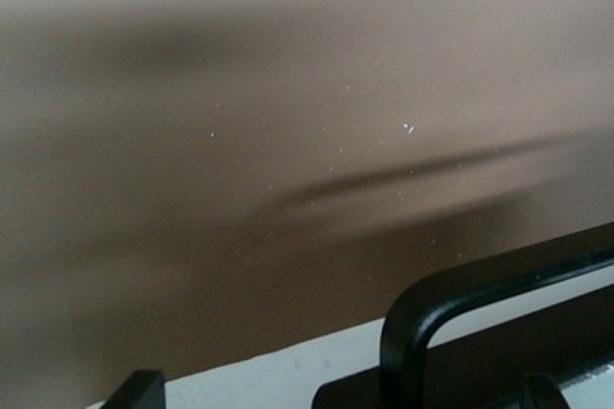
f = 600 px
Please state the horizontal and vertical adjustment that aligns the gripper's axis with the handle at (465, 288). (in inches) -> You'd move 1.4 in to the right and 0.9 in up.
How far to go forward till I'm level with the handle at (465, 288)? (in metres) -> Close to 0.016 m.
